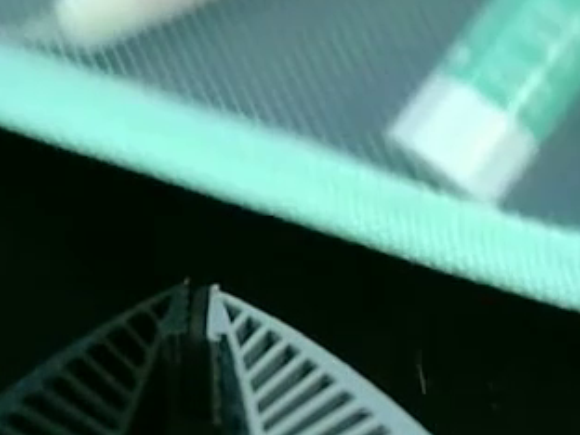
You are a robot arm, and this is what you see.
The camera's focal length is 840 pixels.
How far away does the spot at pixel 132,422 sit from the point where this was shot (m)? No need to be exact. Approximately 0.11 m.
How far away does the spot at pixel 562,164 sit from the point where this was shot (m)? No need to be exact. Approximately 0.14 m.
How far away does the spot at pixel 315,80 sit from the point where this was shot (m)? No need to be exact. Approximately 0.15 m.
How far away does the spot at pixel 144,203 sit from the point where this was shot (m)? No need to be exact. Approximately 0.16 m.
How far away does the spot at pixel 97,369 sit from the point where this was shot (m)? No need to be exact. Approximately 0.11 m.
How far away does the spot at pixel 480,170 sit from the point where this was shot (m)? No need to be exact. Approximately 0.14 m.
